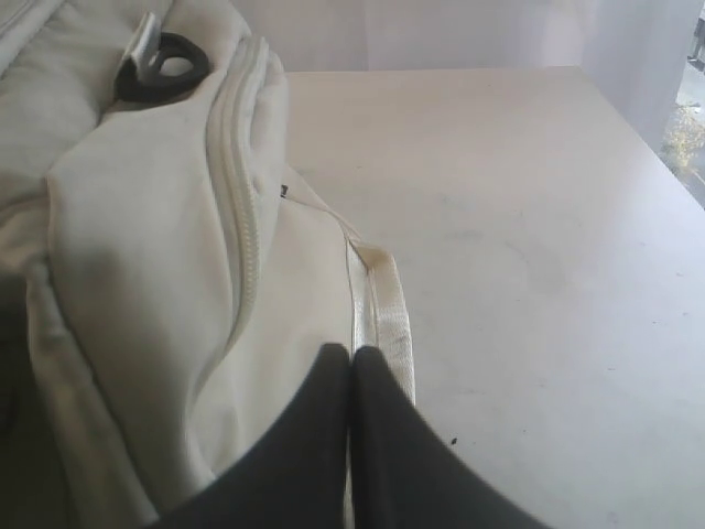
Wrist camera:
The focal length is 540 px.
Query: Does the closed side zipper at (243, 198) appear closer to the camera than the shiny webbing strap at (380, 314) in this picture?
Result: yes
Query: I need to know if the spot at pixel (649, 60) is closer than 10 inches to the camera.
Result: no
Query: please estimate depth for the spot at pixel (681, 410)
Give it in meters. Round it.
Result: 0.28 meters
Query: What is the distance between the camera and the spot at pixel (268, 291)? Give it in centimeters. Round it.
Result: 31 centimeters
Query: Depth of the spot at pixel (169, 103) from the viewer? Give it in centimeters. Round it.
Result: 19 centimeters
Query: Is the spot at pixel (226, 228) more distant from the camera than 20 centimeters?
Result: no
